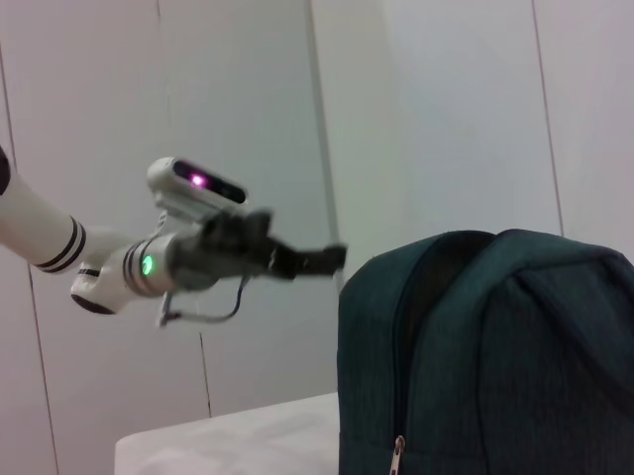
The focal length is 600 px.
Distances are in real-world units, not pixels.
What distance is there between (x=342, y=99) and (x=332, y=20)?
0.550 feet

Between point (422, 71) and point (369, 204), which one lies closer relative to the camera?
point (422, 71)

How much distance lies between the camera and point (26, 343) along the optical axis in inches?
50.77

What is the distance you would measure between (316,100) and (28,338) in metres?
0.830

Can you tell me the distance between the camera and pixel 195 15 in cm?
141.9

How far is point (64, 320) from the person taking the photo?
1.305 meters

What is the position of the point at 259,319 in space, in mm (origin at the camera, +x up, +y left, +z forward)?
(-182, 147, 1369)

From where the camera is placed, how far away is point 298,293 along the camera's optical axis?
138.1cm

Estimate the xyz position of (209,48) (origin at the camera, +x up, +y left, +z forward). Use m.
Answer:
(0.447, 0.267, 1.416)

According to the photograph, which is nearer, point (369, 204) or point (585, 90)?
point (585, 90)

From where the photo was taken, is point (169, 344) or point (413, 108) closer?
point (413, 108)

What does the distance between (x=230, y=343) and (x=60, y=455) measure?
0.423m

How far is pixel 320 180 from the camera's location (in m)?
1.416

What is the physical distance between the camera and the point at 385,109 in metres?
1.089

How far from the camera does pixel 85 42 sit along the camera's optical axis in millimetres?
1381

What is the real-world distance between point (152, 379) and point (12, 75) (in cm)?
74.5

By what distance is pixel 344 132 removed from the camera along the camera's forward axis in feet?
4.159
